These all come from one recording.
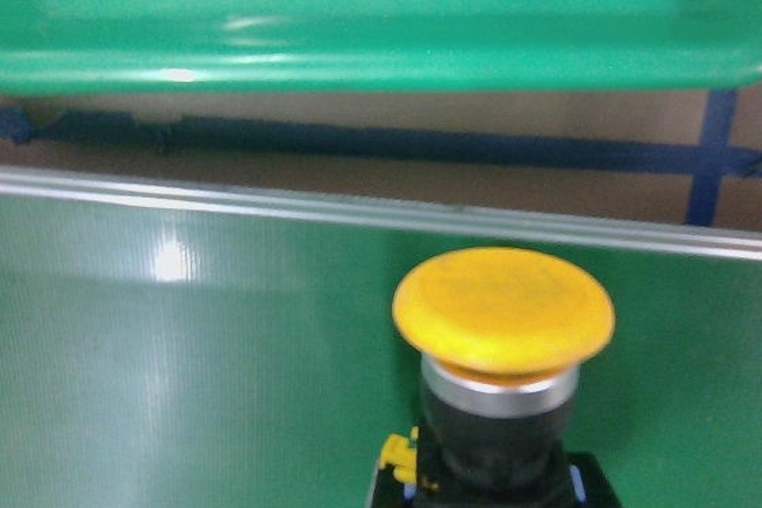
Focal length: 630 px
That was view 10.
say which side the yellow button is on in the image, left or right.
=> right
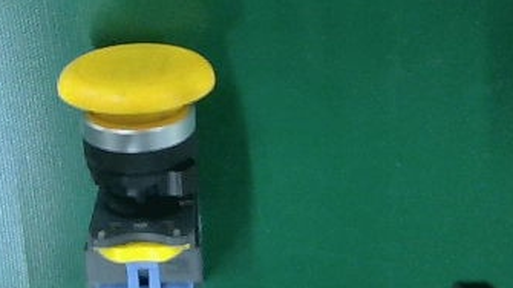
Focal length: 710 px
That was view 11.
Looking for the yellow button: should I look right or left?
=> left
